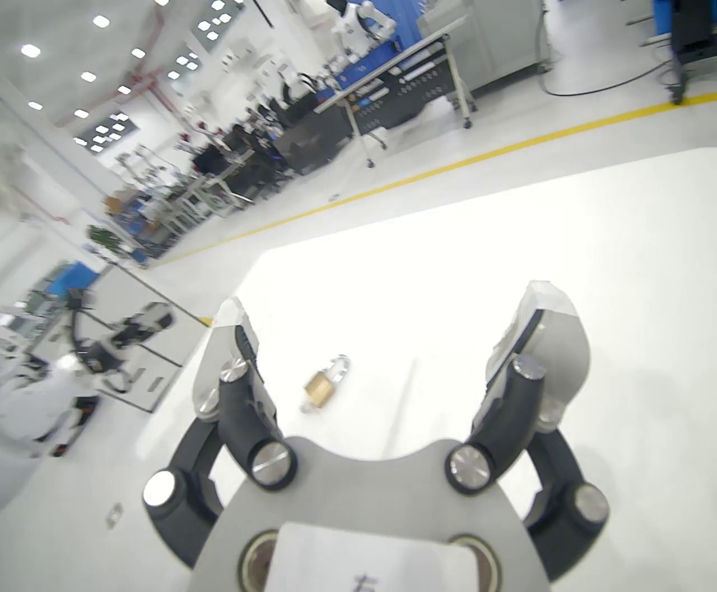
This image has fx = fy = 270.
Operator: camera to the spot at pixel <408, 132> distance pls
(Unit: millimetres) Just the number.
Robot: 3112
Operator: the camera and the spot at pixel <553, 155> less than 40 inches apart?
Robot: no
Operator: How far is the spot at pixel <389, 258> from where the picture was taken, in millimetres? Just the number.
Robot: 497
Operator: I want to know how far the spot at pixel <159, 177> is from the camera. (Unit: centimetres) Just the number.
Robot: 501.6
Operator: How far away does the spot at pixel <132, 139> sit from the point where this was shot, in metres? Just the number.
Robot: 5.063
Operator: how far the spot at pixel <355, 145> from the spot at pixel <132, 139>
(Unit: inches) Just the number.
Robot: 194.3
